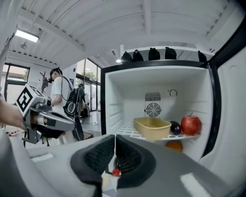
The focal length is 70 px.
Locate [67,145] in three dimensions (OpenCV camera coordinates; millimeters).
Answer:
(-55, 48, 49)

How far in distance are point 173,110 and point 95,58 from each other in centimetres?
613.9

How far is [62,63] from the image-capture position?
202.8 cm

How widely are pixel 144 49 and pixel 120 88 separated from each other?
2.847 ft

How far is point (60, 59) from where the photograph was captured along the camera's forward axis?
1769 mm

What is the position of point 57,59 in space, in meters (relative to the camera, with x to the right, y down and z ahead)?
(-2.417, -1.511, 1.752)

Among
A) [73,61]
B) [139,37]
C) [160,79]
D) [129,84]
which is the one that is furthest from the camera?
[73,61]

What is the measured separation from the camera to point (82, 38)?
136.7 cm

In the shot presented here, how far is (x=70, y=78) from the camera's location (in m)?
3.032

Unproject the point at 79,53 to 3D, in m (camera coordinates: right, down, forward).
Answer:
(-1.378, -1.493, 1.783)

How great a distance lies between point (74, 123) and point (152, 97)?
1.285 ft

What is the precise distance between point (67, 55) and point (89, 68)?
356.1 cm

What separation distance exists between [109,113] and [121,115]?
5.91 inches

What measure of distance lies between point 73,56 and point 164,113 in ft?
9.417

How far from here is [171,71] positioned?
8.10 inches

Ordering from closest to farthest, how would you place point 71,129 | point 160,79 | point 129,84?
point 71,129 < point 160,79 < point 129,84

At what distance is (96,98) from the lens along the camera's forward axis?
5873 mm

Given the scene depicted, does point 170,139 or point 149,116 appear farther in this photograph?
point 149,116

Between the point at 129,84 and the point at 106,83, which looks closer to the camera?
the point at 106,83

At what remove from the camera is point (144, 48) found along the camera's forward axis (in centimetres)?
85.6

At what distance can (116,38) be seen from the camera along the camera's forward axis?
4.999 feet

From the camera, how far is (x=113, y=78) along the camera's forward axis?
10.04 inches

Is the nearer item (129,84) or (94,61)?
(129,84)
